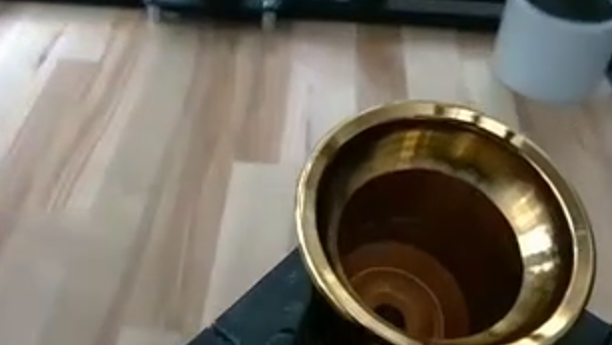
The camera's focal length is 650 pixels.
Input: Pick the farther one: the spot at pixel (138, 338) or the spot at pixel (88, 230).
Output: the spot at pixel (88, 230)
Input: Report the depth value at the spot at pixel (411, 116). I need it in mm.
Output: 90 mm
Input: Which object lies further away from the lens, the spot at pixel (172, 268) or the spot at pixel (246, 46)?
Output: the spot at pixel (246, 46)
Input: How far away does the spot at pixel (515, 26) sit from the point where this was shot (mm)?
Output: 555 mm
Input: In this picture, how far from the camera is the spot at pixel (110, 56) (mm)?
Output: 585 mm
